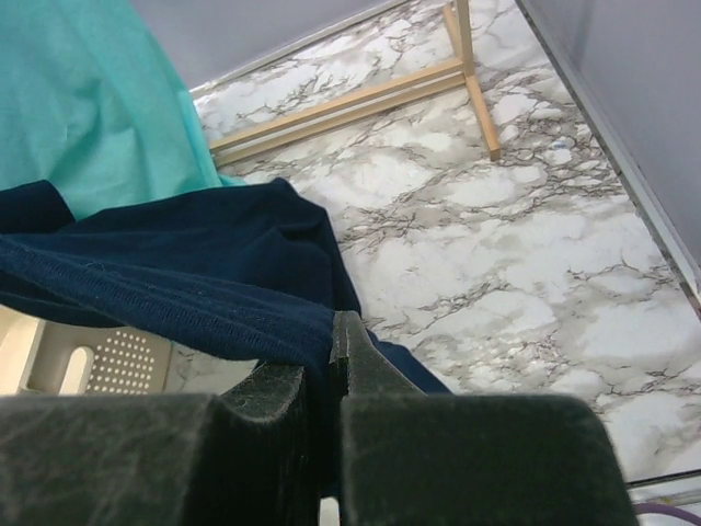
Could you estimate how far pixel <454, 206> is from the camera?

0.529 meters

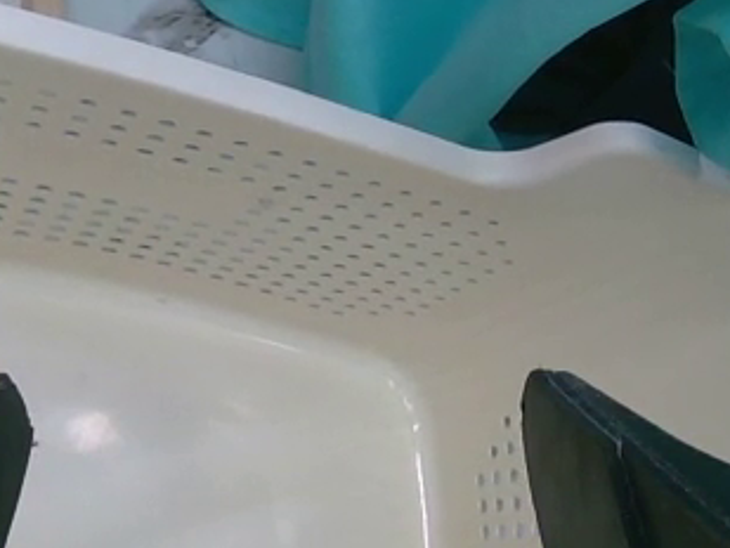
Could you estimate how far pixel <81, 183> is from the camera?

0.266 meters

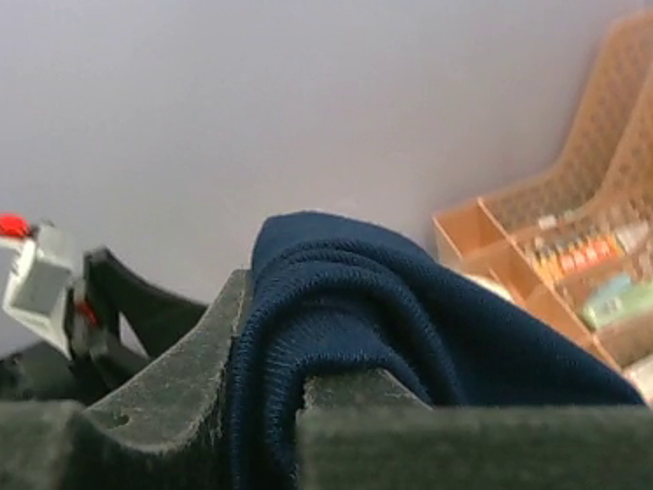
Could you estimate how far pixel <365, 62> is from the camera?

0.744 meters

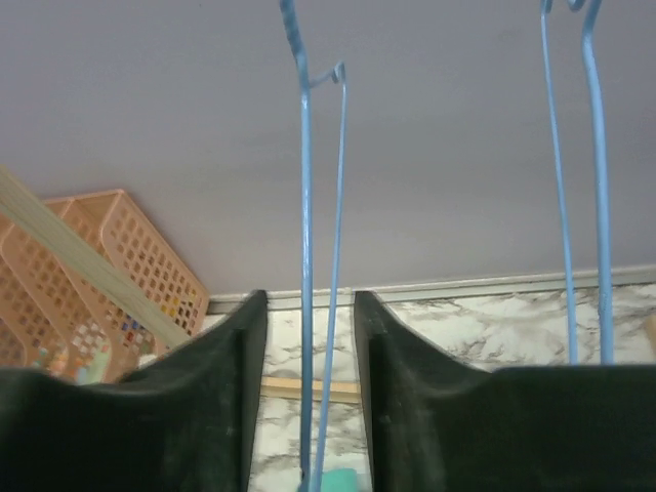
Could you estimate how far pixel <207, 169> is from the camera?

0.527 meters

